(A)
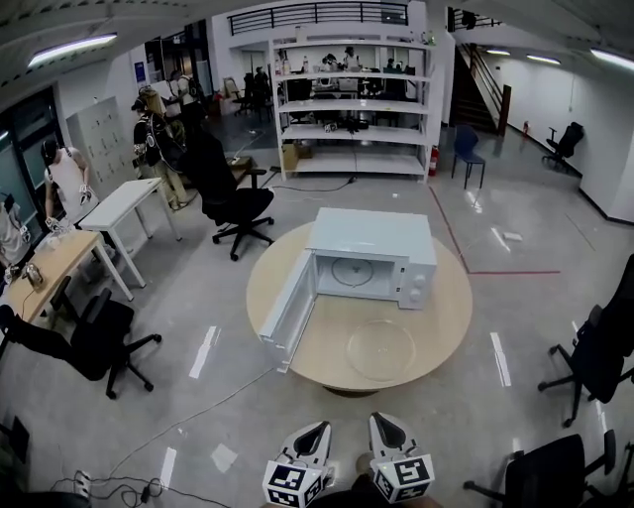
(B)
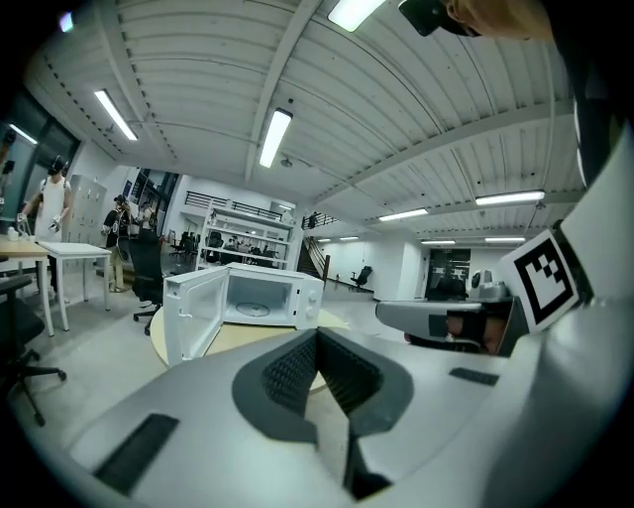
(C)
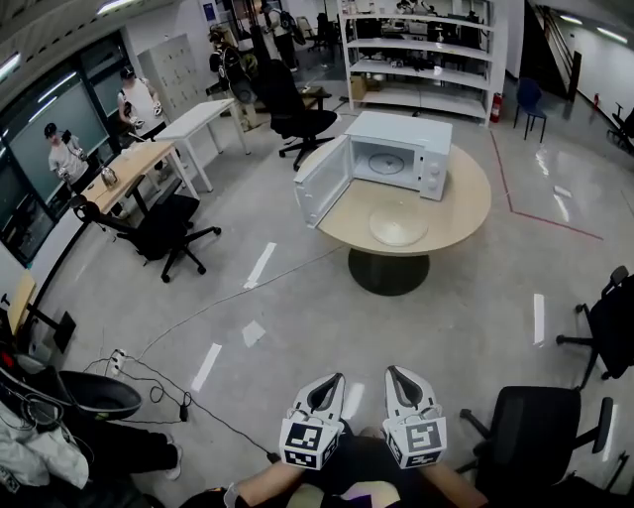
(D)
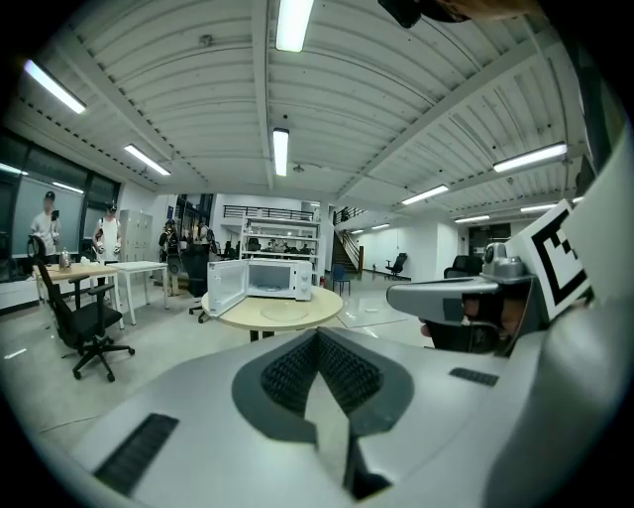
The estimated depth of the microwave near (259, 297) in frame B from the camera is 0.82 m.
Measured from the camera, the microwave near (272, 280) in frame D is 1.17 m away.
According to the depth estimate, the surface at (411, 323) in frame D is 2.24 m from the camera.
